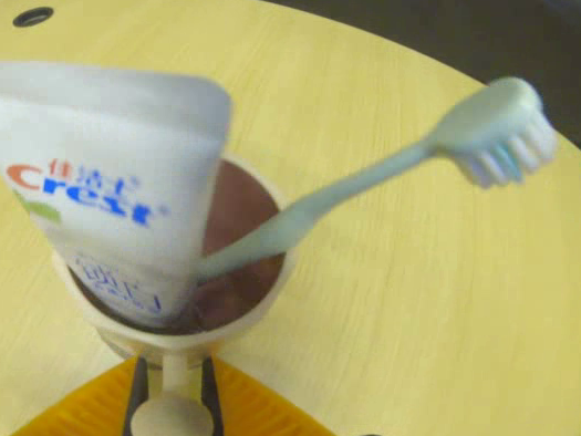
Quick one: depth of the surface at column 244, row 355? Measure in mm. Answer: Close to 180 mm.
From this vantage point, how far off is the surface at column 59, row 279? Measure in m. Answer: 0.166 m from the camera.
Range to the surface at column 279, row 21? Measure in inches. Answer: Approximately 12.9 in.
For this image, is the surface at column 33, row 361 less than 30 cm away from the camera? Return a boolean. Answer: true
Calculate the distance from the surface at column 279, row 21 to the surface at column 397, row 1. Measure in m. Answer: approx 0.144 m
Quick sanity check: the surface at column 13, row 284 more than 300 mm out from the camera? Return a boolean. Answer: false
